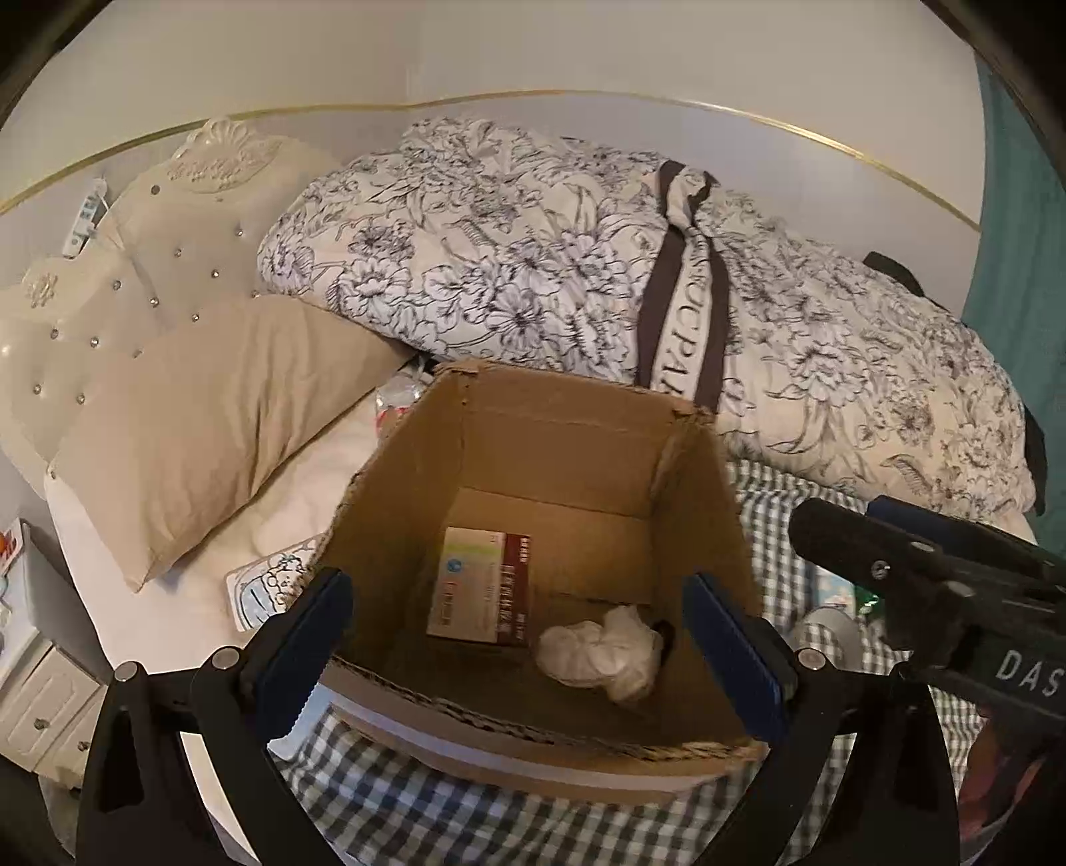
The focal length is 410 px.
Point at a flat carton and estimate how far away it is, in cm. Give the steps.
Position in the image: (481, 585)
Edge pixels: (436, 582), (527, 592)
Span in pixels = sqrt((527 - 436)**2 + (592 - 582)**2) = 92 px
Physical span ~ 6.9 cm
Depth = focal length * physical span / span in pixels = 410 * 6.9 / 92 = 30.8 cm
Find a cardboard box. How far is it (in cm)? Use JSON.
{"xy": [553, 426], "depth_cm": 35.1}
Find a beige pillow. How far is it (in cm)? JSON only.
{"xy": [200, 413], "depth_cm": 35.2}
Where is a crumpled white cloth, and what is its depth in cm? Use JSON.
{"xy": [599, 649], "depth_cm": 25.9}
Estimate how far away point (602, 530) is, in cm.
38.7
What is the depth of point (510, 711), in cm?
24.8
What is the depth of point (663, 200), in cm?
60.3
